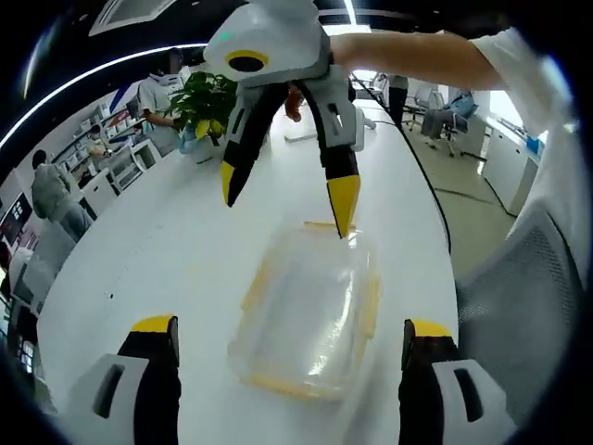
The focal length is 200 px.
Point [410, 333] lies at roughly 8.0 cm from the camera.
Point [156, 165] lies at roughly 81.1 cm from the camera.
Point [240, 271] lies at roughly 28.1 cm from the camera.
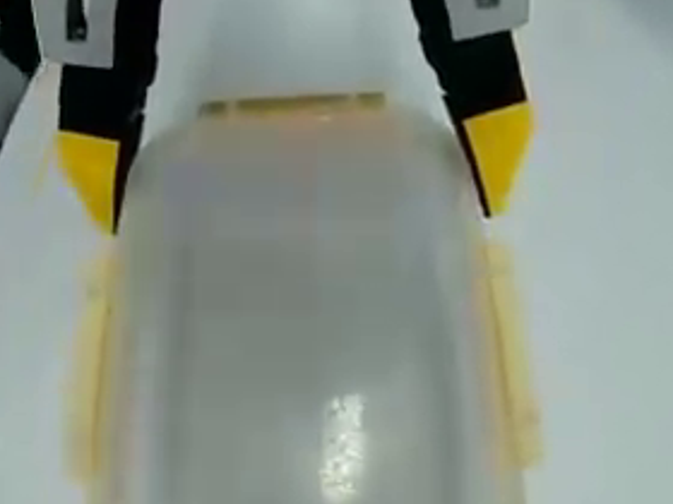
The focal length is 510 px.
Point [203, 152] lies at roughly 18.7 cm from the camera.
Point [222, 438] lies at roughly 15.3 cm from the camera.
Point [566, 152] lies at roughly 25.7 cm from the camera.
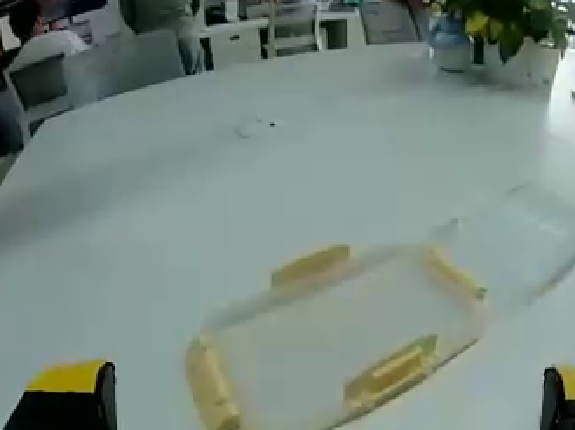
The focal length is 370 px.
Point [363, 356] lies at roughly 21.5 cm from the camera.
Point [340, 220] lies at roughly 33.9 cm from the camera.
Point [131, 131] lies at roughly 64.4 cm from the camera.
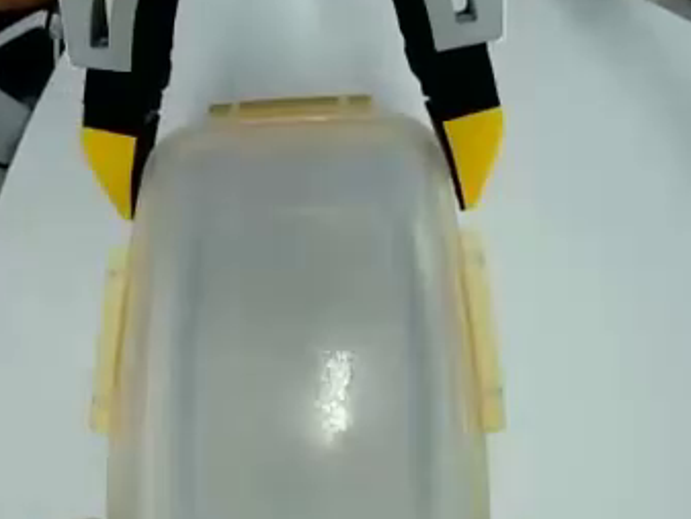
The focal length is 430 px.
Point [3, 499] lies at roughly 14.3 cm from the camera.
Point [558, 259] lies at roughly 21.3 cm from the camera.
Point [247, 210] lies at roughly 17.9 cm from the camera.
